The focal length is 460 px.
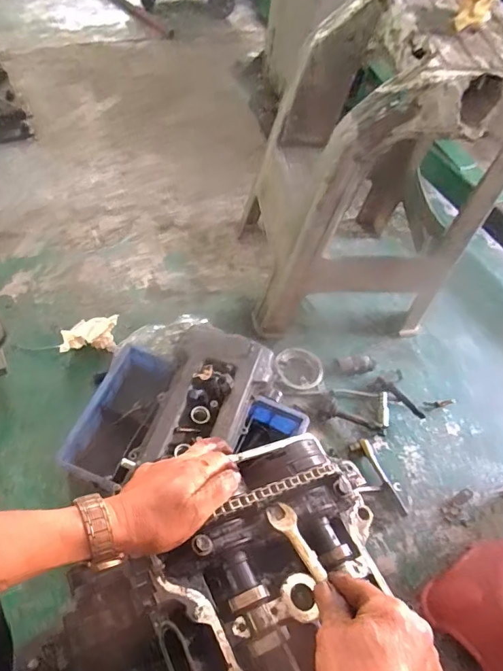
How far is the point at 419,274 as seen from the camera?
1151 millimetres

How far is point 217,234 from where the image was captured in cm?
142.2

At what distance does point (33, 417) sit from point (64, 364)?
0.152 meters

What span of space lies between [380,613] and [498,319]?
1.326 meters

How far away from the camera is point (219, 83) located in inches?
75.71

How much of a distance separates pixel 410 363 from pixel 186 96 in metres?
1.301

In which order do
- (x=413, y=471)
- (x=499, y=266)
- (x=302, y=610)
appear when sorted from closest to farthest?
(x=302, y=610) < (x=413, y=471) < (x=499, y=266)

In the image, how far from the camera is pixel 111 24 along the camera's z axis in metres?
2.111

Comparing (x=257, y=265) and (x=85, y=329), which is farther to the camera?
(x=257, y=265)

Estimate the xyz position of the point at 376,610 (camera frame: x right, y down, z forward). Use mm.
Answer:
(85, 186, 292)

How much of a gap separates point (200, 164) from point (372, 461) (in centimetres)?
109.1

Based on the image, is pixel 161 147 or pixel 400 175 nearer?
pixel 400 175

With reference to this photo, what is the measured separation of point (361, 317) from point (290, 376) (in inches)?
10.97

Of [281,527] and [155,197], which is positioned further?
[155,197]

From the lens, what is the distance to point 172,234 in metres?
1.419

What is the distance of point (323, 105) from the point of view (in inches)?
45.53

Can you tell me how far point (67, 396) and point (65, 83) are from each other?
131.2 cm

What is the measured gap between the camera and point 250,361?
941mm

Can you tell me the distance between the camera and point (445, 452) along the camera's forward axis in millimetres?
1086

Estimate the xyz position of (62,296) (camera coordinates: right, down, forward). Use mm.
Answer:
(-501, -96, 1208)

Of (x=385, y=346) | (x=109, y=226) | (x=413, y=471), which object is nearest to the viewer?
(x=413, y=471)

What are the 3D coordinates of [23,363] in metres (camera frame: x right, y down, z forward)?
(-0.527, 0.066, 1.015)

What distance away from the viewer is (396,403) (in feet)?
3.799
